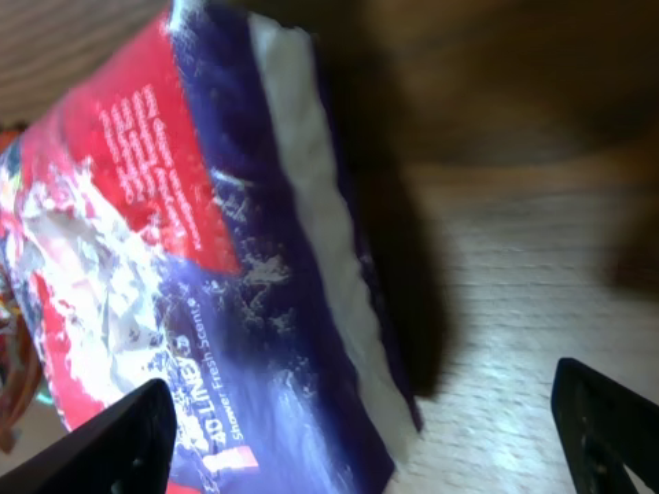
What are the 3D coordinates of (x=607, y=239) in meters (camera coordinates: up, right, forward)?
(0.002, 0.069, 0.107)

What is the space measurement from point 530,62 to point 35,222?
6.51 inches

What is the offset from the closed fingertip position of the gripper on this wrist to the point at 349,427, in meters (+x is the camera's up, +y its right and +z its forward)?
(-0.010, 0.001, 0.014)

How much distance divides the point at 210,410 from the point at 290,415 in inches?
1.08

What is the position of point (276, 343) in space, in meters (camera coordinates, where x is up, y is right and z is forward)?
(-0.023, -0.013, 0.108)

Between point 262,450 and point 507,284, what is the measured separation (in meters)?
0.080

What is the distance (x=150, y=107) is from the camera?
4.35 inches

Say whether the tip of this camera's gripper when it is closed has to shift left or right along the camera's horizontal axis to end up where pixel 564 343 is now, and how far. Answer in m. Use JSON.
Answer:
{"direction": "right", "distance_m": 0.060}

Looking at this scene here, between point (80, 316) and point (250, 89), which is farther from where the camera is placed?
point (80, 316)

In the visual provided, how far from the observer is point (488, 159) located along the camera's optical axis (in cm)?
11.8

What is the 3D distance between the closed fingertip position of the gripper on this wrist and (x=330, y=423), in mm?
15

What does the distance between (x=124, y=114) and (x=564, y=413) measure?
0.405 ft

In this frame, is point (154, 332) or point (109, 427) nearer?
point (109, 427)

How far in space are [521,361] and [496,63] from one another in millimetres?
82

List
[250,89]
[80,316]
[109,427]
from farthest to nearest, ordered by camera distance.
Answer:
1. [80,316]
2. [250,89]
3. [109,427]

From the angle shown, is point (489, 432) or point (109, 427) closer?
point (109, 427)

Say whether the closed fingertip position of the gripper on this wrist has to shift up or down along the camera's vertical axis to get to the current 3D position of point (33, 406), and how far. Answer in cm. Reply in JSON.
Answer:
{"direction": "down", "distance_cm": 7.5}

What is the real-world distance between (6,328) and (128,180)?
17.2 cm

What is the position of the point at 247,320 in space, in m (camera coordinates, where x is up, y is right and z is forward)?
(-0.018, -0.020, 0.110)

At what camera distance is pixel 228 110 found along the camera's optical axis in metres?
0.102

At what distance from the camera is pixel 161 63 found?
0.344ft

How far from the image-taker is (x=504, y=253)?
122 millimetres

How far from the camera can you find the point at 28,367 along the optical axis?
0.801ft

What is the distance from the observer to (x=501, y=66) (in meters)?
0.111

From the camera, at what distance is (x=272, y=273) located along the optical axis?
10.6 centimetres

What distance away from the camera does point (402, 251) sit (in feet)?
0.452

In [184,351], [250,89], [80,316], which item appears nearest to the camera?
[250,89]
